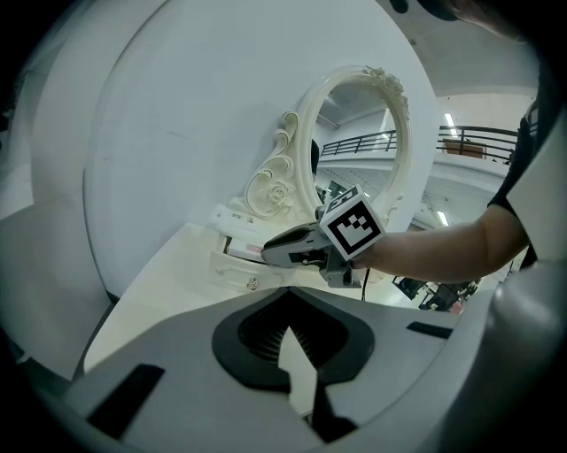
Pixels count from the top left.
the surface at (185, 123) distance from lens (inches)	11.0
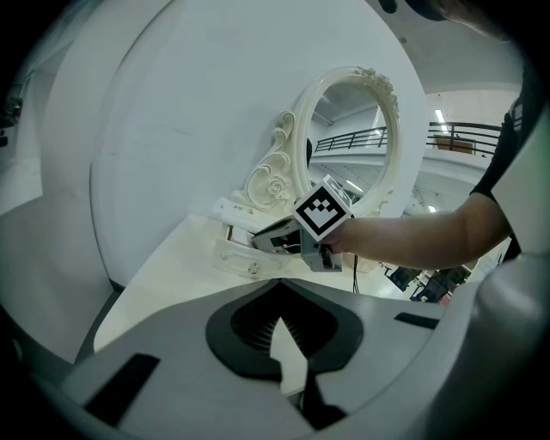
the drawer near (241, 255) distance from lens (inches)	9.8
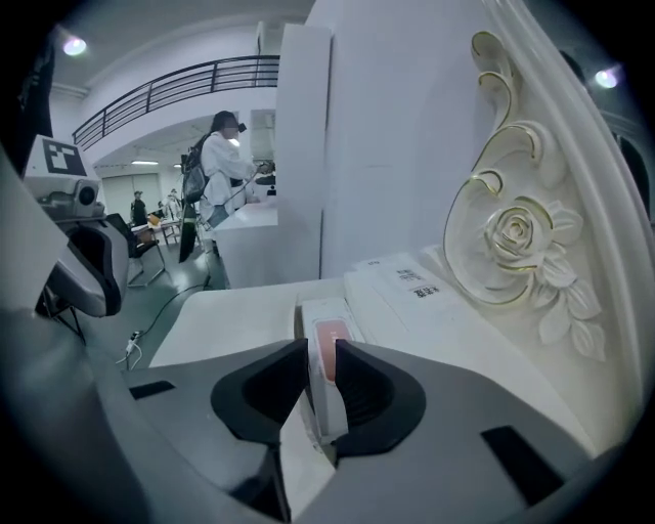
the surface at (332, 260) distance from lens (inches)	29.7
